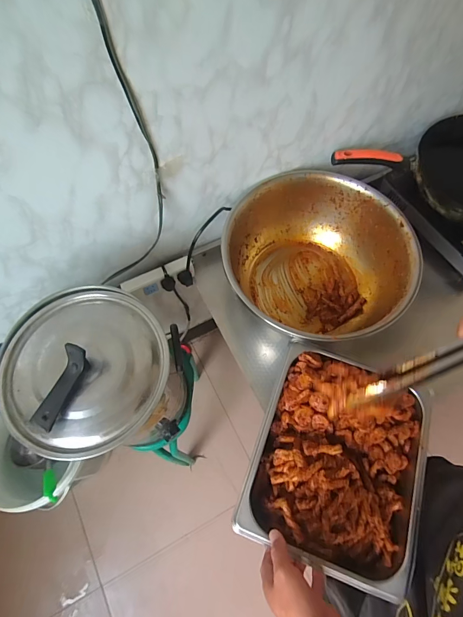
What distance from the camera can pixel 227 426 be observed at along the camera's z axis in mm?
1283

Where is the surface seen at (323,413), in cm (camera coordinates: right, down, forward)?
(15.3, 17.6, 56.5)

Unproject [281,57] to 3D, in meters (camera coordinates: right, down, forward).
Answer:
(0.076, -0.381, 0.515)

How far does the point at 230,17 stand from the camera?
0.444 meters

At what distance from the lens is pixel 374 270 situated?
2.576 feet

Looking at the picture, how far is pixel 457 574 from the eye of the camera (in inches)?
15.68

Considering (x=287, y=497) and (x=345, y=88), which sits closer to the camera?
(x=287, y=497)

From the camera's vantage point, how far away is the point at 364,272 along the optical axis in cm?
81.1

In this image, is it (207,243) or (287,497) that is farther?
(207,243)

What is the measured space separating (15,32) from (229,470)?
122.5cm

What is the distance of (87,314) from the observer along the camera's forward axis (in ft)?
1.798

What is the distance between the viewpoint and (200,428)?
1.279 m

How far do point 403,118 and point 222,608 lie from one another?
1.456 m

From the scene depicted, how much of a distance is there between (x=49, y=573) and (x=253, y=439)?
791mm

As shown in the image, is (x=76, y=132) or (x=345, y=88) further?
(x=345, y=88)

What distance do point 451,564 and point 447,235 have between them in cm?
67.0

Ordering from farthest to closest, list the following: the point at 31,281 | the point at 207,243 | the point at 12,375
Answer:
the point at 207,243 → the point at 31,281 → the point at 12,375

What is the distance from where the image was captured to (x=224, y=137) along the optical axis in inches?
23.31

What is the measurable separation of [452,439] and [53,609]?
5.568 feet

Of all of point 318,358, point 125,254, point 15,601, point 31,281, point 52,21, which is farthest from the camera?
point 15,601

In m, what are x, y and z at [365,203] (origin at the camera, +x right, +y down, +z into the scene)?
(0.299, -0.235, 0.754)

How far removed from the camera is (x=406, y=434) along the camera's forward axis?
576 mm

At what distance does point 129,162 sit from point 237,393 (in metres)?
0.993
